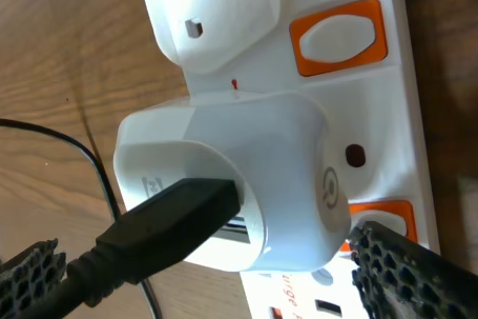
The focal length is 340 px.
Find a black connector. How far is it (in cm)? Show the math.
Location: (162, 230)
Opposite edges: (108, 230), (139, 281)
Size in pixels = √((139 - 108)² + (281 - 230)²) = 60 px
True size ≈ 1.1 cm
Depth = focal length · true size / size in pixels = 340 · 1.1 / 60 = 6.2 cm
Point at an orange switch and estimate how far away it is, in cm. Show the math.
Location: (335, 19)
Opposite edges: (333, 9), (345, 67)
Size in pixels = √((345 - 333)² + (67 - 9)²) = 59 px
True size ≈ 1.5 cm
Depth = focal length · true size / size in pixels = 340 · 1.5 / 59 = 8.6 cm
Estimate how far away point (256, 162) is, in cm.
7.4
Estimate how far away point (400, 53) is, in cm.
8.4
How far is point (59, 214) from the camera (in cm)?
30.4
